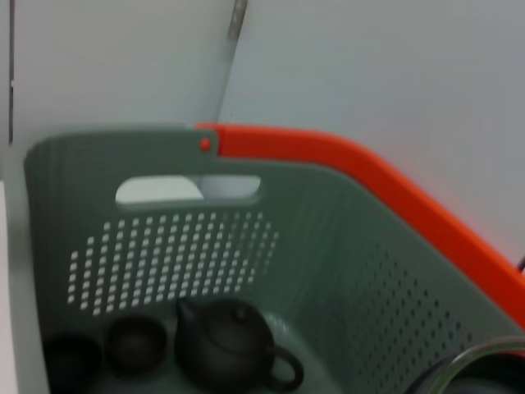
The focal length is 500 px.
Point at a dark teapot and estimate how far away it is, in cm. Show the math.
Pixel: (226, 352)
Edge pixels: (175, 345), (276, 345)
Span in the image = 276 - 175 = 101 px
Real span ≈ 8.1 cm
Distance from the camera = focal length × real span / span in the image = 500 × 8.1 / 101 = 40.1 cm
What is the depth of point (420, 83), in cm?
37.8
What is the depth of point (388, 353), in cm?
38.5
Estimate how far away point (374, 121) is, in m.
0.418
